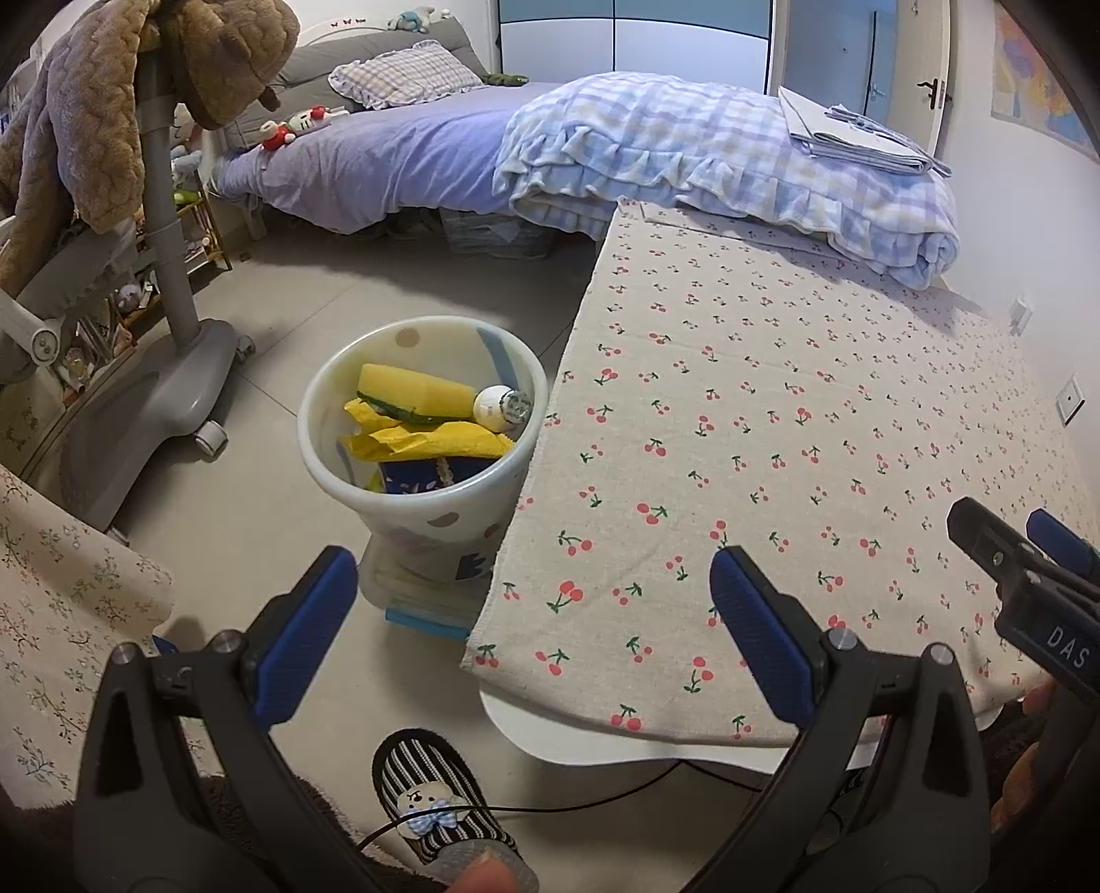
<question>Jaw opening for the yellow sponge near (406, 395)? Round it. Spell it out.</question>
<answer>four centimetres</answer>
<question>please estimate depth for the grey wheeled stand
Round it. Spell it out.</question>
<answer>sixty-one centimetres</answer>
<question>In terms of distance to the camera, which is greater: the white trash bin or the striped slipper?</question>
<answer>the striped slipper</answer>
